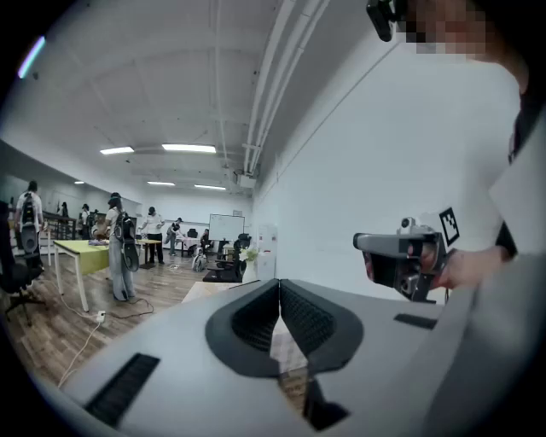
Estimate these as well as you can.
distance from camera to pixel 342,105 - 85.9 cm.
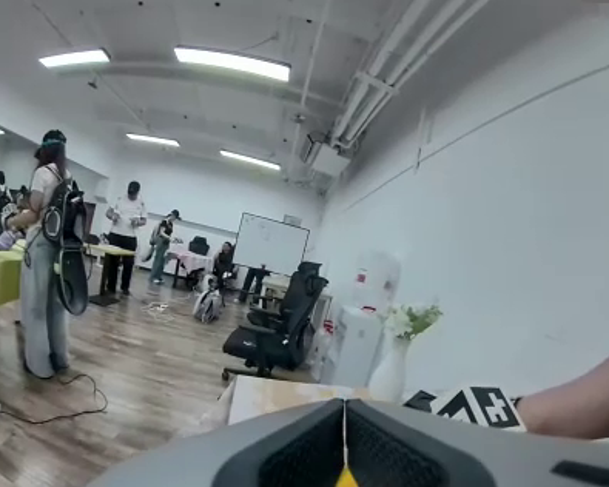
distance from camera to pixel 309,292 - 170.1 cm.
